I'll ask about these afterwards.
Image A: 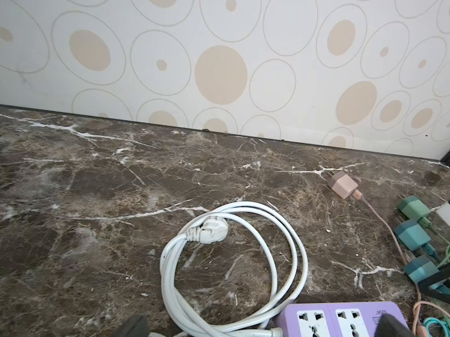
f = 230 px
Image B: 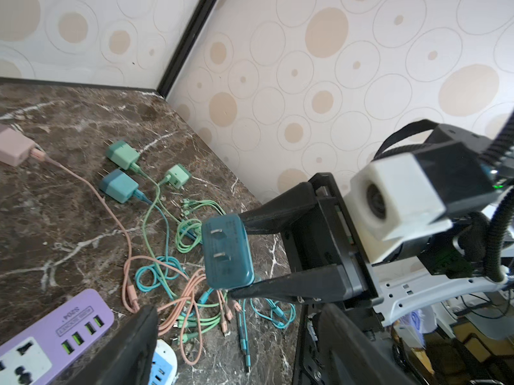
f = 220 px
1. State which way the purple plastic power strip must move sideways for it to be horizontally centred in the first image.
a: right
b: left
b
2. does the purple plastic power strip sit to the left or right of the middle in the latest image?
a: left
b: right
a
